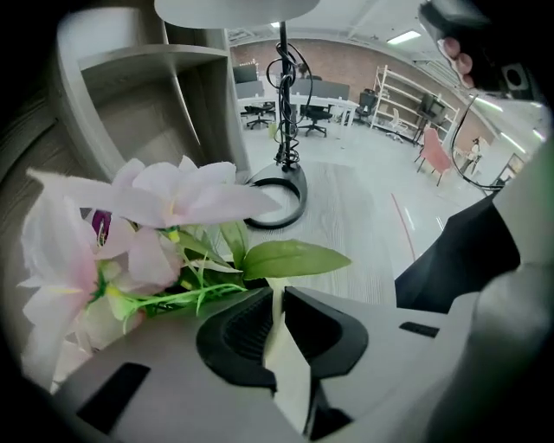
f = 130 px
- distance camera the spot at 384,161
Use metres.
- I'd estimate 1.734 m.
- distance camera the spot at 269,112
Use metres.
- I'd estimate 2.387 m.
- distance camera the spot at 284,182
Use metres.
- I'd estimate 0.294 m.
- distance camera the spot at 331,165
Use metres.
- I'd estimate 0.352 m.
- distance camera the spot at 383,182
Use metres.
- I'd estimate 1.417 m.
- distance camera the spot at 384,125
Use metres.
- I'd estimate 2.382 m.
